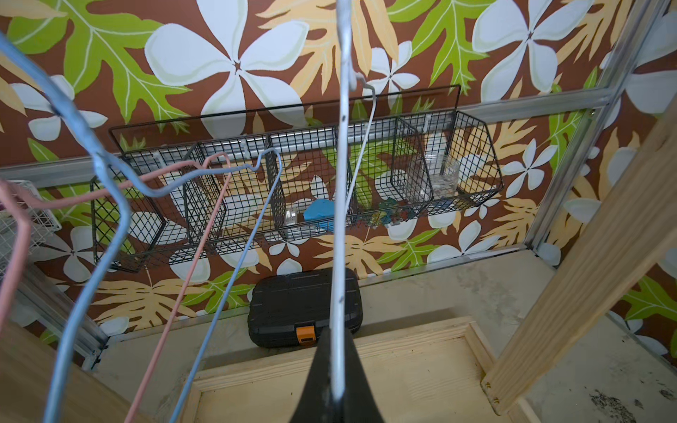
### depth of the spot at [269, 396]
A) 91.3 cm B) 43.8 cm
B)

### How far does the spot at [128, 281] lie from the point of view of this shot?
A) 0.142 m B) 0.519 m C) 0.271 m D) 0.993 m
B)

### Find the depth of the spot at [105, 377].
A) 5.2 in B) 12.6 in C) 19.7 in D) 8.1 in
C)

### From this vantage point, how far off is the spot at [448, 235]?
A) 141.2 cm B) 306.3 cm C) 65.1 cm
C)

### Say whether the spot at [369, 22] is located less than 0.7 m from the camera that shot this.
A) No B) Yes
B)

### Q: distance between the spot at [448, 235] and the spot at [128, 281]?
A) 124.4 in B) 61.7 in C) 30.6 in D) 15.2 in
C)

